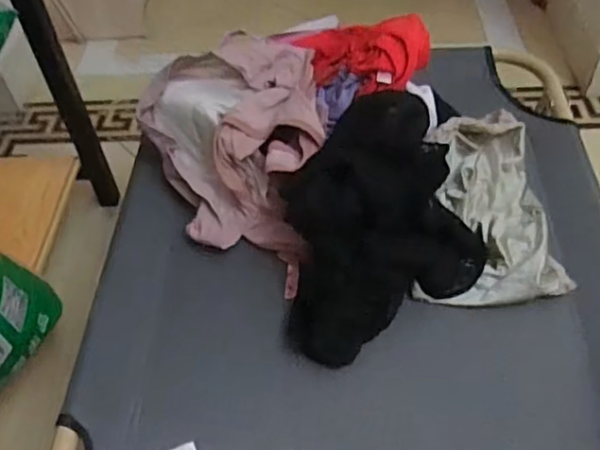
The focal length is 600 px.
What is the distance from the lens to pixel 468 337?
588mm

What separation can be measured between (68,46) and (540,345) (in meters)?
1.134

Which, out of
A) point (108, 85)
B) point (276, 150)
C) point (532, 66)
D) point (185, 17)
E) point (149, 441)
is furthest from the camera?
point (185, 17)

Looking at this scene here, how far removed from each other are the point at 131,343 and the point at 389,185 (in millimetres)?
296

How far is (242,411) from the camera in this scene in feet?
1.803

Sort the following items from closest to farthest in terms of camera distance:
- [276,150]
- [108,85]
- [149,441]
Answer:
[149,441] → [276,150] → [108,85]

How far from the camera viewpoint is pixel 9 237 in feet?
2.886

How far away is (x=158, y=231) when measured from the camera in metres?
0.662

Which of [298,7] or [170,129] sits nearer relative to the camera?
[170,129]

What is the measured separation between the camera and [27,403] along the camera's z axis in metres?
0.853

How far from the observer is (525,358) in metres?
0.566

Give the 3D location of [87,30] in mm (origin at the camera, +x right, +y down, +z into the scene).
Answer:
(-467, -427, 1310)

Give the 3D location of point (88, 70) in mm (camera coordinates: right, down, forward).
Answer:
(-478, -349, 1346)

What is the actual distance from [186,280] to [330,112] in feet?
0.777

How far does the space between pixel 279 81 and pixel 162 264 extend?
23.7cm

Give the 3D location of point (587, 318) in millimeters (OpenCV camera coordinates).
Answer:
(276, 90, 574)

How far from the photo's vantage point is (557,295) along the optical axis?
59.2 centimetres

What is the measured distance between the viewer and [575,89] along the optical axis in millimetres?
1166

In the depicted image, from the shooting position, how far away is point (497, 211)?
0.625 meters

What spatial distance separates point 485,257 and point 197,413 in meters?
0.324

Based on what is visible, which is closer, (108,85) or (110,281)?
(110,281)

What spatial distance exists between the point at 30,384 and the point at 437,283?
0.613 m

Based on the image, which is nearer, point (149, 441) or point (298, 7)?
point (149, 441)
